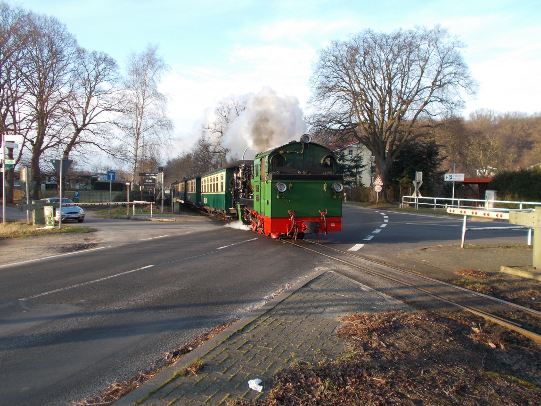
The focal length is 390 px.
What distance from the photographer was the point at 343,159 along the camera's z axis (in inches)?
1853

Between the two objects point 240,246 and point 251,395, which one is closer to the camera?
point 251,395

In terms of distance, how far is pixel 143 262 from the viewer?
29.2 feet

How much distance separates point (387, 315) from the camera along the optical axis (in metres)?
4.77

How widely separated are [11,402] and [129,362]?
978 millimetres

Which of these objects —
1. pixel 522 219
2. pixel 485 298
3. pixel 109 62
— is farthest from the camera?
pixel 109 62

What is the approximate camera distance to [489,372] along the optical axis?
3391mm

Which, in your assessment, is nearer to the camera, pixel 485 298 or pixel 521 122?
pixel 485 298

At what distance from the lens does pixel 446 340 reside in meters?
4.10

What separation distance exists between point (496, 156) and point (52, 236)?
48344mm

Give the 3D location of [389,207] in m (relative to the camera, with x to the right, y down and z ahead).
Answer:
(10.20, 0.41, 33.26)

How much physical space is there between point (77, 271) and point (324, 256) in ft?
18.0

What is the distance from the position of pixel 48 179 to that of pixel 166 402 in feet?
161

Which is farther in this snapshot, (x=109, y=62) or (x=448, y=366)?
(x=109, y=62)

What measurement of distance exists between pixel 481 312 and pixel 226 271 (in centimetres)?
455

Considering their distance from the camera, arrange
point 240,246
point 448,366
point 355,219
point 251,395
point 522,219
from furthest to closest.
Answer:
point 355,219 > point 240,246 > point 522,219 > point 448,366 > point 251,395

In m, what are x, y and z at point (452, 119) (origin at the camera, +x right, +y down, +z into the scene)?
(15.90, -7.28, 33.73)

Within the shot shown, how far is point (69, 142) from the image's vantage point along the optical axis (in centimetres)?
3288

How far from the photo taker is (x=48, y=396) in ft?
10.3

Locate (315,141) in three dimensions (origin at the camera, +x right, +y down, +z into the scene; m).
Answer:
(4.31, -5.84, 36.67)

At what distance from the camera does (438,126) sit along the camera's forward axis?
34206mm

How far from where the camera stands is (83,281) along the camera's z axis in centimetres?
709

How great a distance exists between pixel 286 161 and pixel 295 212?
1.54 metres
